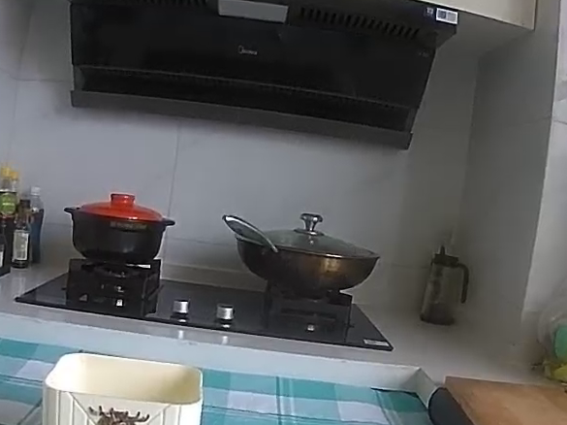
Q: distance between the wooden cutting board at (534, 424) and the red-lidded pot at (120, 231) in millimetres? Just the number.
899
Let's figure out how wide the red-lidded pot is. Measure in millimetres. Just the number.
204
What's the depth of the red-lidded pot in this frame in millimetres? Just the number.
1238
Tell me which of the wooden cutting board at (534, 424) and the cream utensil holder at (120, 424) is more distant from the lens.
wooden cutting board
